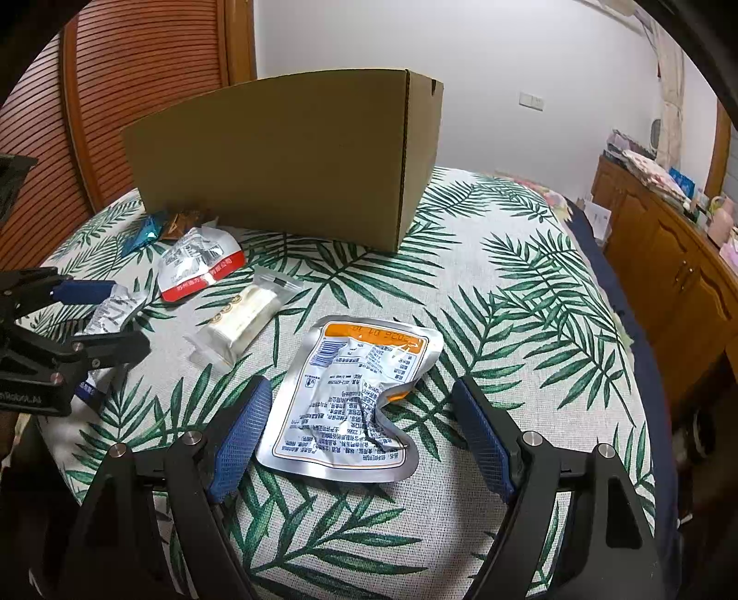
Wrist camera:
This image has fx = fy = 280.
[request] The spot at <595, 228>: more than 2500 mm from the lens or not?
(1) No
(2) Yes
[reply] (1)
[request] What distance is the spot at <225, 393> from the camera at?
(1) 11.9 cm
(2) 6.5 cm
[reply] (1)
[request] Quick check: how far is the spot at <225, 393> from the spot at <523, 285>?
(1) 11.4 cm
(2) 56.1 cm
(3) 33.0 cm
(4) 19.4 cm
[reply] (4)
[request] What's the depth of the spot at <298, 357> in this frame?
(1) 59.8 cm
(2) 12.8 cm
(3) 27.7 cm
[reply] (2)
